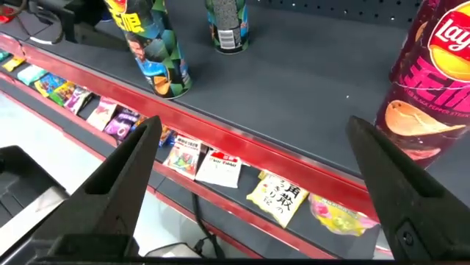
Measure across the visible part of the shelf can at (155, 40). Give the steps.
True size ~ 5.6 cm
Edge pixels: (132, 52), (173, 32)
Size in pixels = sqrt((173 - 132)**2 + (52 - 32)**2) = 46 px
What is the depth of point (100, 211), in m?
0.07
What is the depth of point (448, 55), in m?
0.14
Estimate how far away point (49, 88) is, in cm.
102.0
